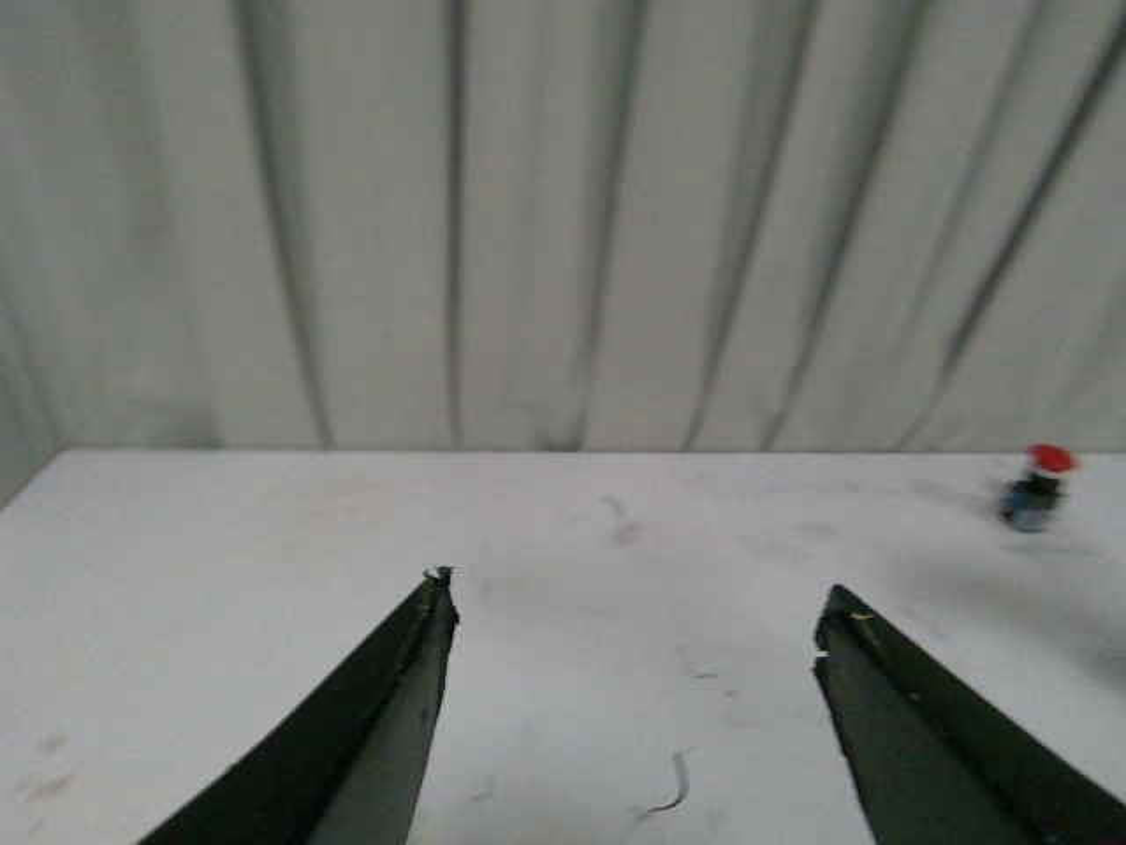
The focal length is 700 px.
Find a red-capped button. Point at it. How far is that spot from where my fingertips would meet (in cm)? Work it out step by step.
Where the fingertips would meet: pixel (625, 580), depth ≈ 10.2 cm
Red-capped button: pixel (1038, 486), depth ≈ 61.8 cm
Forward = object depth - fingertip depth = 61.8 - 10.2 = 51.6 cm
Right of the fingertips ≈ 41.3 cm
Down from the fingertips ≈ 2.7 cm
Total distance = √(forward² + right² + down²) = √(51.6² + 41.3² + 2.7²) = 66.1 cm
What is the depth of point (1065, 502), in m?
0.690
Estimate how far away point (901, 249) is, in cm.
56.7
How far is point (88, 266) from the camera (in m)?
0.550
